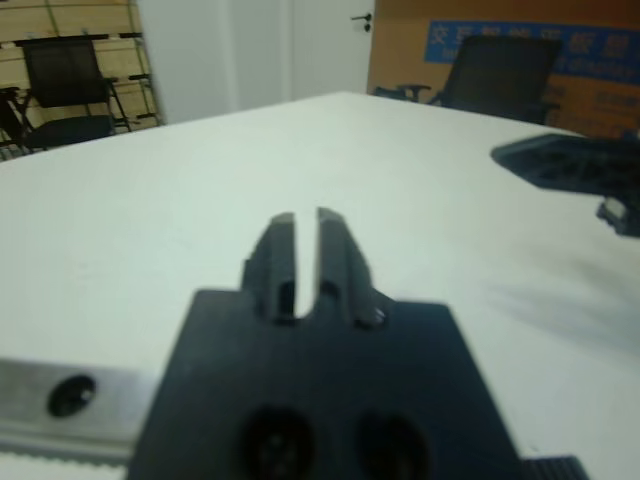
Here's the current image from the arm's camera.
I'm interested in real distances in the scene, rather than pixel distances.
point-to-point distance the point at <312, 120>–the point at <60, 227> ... 46.9 cm
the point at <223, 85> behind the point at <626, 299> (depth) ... 269.4 cm
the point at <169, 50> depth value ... 254.7 cm
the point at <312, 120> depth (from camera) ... 60.2 cm
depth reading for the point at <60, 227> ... 28.3 cm
